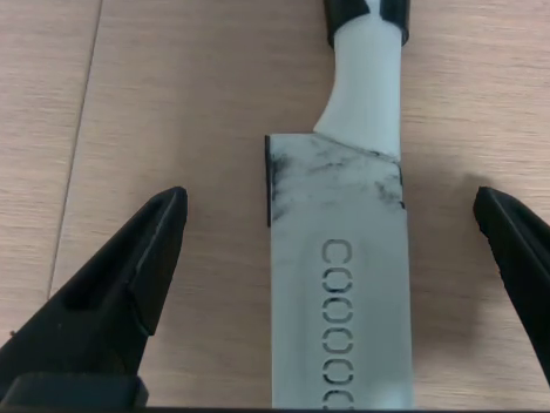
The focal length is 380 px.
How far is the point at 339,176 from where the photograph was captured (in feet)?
0.36

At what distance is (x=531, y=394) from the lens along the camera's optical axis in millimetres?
109

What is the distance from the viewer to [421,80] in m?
0.13

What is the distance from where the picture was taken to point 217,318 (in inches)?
4.76

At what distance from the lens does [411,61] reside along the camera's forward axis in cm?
13.2

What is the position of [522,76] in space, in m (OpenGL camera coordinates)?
(0.088, 0.046, -0.128)

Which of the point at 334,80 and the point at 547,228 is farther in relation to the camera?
the point at 334,80

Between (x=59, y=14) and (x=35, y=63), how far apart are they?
0.02m

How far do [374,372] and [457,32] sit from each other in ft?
0.39

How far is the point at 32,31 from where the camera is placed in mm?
147

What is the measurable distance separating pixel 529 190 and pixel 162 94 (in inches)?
5.12

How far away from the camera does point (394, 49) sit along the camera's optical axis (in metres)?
0.12

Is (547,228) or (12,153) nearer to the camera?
(547,228)

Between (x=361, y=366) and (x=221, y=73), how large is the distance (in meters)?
0.11

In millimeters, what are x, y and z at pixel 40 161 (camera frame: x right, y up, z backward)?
(-80, 15, -136)

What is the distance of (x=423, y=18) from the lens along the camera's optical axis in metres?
0.14

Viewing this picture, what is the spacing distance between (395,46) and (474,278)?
0.08m

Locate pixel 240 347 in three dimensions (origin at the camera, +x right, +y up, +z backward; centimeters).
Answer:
(-1.0, -4.3, -11.8)

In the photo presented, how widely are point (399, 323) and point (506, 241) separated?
3.7 cm

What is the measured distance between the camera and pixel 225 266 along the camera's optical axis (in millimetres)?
124
